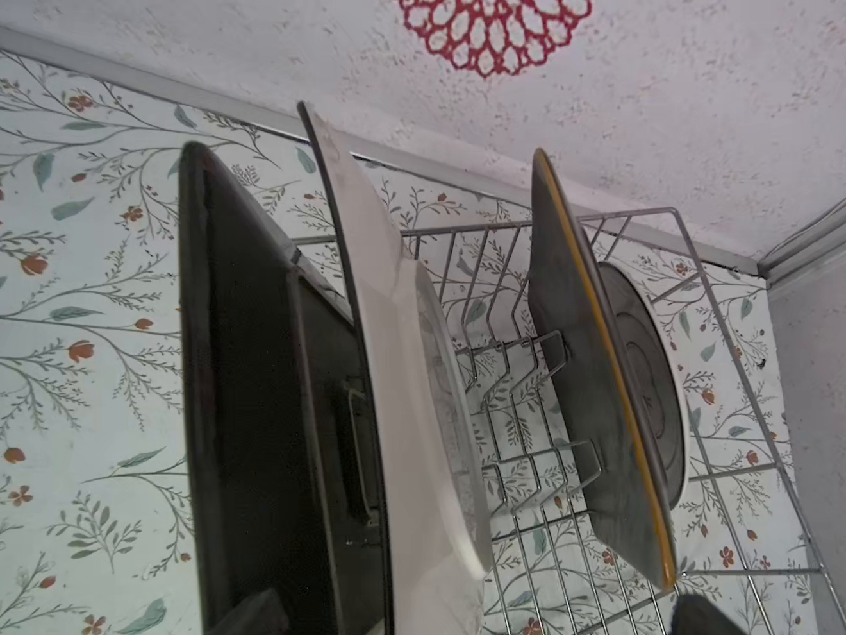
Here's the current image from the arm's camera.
Q1. Is the gap between the gripper fingertips and the white plate seen at (401, 372) at most 4 centimeters, measured in a straight line? Reply YES or NO.
A1. NO

Q2. to avoid bumping into the black plate seen at (255, 399), should the gripper go left or right?
A2. right

